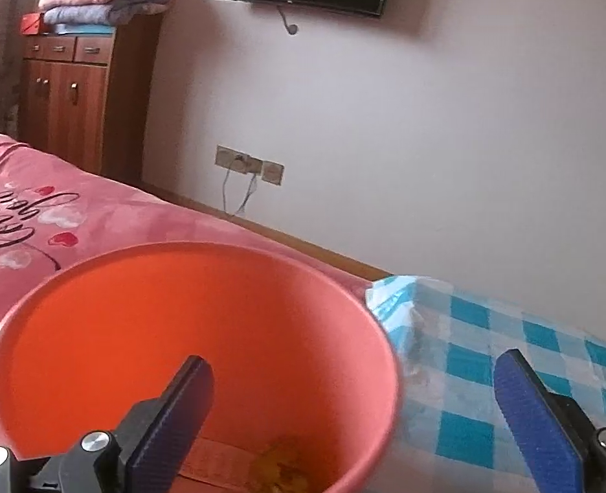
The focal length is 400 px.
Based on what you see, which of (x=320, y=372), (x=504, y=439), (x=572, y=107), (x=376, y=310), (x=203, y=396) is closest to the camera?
(x=203, y=396)

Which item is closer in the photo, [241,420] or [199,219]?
[241,420]

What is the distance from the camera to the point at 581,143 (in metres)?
1.16

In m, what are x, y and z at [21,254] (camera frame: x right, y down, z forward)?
(-0.491, 0.012, 0.563)

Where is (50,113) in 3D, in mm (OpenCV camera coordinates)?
(-1372, -699, 1733)

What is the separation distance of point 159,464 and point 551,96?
1531mm

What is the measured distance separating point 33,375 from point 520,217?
154.3 centimetres

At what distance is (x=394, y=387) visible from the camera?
0.17 m

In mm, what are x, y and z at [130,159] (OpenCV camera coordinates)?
(-903, -444, 1893)

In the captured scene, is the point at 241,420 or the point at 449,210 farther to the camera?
the point at 449,210

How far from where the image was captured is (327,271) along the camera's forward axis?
28.89 inches

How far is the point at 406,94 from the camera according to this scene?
137.1 centimetres

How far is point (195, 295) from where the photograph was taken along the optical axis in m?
0.28

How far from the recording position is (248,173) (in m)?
1.76

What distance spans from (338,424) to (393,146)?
1.37 metres

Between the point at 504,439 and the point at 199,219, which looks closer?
the point at 504,439

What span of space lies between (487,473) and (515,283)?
1.38 meters

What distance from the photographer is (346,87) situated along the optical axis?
145.4cm

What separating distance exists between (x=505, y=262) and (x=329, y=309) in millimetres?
1426

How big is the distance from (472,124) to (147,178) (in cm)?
161.7

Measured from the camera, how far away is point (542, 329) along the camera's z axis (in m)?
0.49

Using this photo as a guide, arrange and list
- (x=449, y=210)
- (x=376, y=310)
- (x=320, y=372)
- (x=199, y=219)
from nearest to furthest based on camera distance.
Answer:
1. (x=320, y=372)
2. (x=376, y=310)
3. (x=199, y=219)
4. (x=449, y=210)

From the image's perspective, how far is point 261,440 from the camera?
26.9 cm
